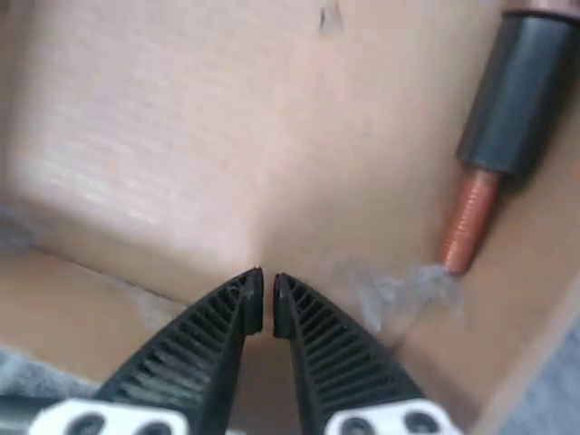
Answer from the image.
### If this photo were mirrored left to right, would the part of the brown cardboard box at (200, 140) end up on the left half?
no

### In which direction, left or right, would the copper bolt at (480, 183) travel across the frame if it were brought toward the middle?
left

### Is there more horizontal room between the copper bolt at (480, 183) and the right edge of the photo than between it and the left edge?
no

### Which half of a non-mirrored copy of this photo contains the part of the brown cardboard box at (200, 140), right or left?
left

